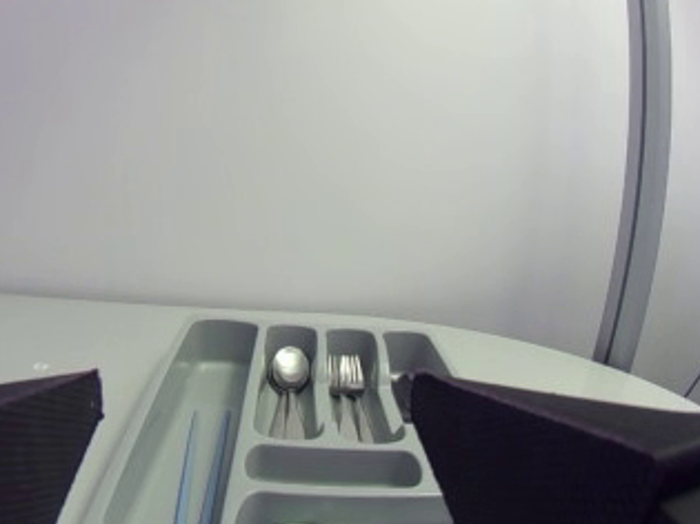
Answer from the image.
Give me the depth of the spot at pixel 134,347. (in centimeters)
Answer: The spot at pixel 134,347 sits about 58.7 centimeters away.
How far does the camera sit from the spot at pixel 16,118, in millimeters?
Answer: About 662 millimeters from the camera.
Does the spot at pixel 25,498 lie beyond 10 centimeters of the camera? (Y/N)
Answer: N
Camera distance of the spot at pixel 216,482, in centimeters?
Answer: Depth: 35.1 centimeters.
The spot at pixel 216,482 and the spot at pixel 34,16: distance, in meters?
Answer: Looks like 0.750 meters.
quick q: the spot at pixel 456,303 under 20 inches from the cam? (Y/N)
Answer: N
